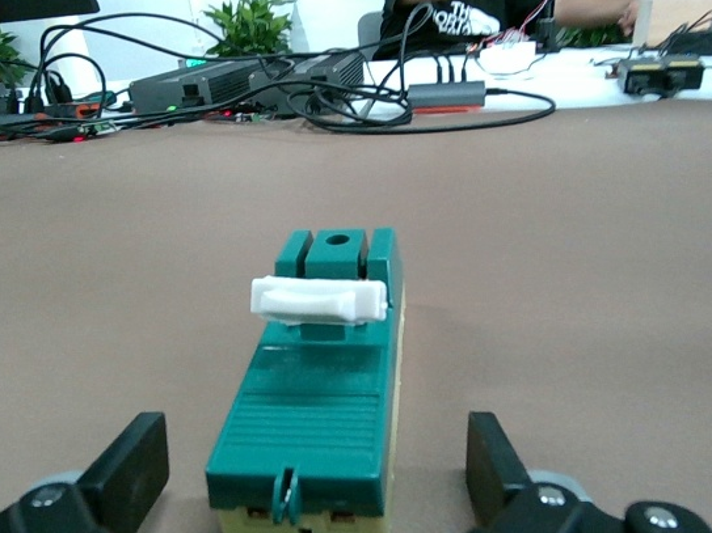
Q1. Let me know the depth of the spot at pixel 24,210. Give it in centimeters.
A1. Approximately 40.8 centimeters.

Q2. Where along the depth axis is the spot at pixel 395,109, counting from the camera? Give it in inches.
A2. About 24.5 inches.

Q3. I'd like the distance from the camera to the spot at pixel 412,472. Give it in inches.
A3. Approximately 6.0 inches.

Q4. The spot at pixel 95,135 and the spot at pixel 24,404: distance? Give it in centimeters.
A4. Around 53.8 centimeters, point to point.

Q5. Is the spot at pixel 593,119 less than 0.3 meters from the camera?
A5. nope

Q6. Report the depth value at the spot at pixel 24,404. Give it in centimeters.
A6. The depth is 19.7 centimeters.

